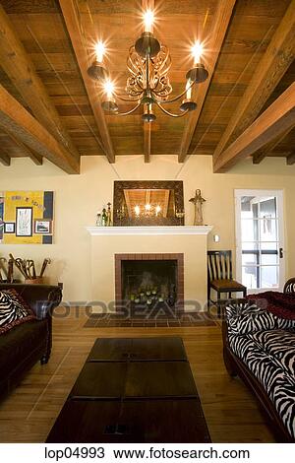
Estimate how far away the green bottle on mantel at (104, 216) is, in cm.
399.4
